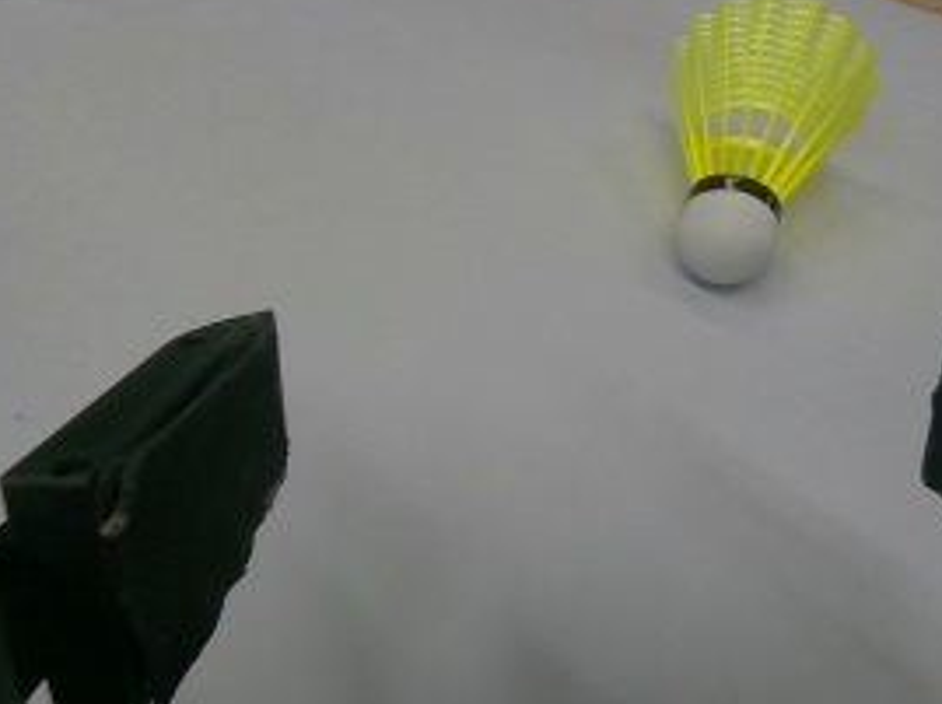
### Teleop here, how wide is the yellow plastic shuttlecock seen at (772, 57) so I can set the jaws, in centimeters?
Something like 5.2 centimeters.

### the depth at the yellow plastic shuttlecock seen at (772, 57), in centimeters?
It's roughly 21.7 centimeters from the lens.

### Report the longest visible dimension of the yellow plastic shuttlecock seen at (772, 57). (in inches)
Around 2.9 inches, longest side.

